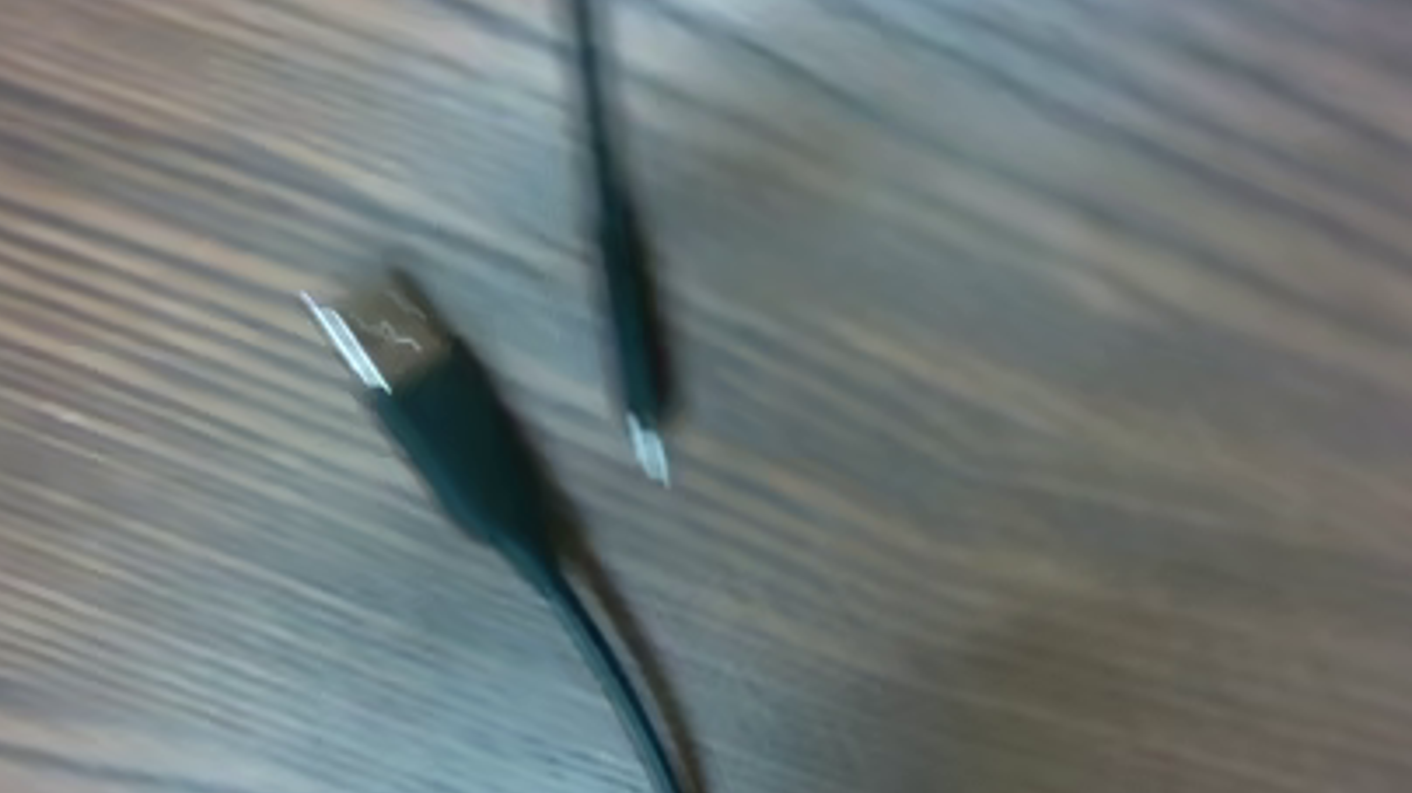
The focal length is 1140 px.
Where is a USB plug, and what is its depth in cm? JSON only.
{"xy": [435, 403], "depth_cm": 15.9}
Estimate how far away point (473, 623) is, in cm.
17.2
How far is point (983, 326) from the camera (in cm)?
15.4
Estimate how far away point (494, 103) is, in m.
0.15
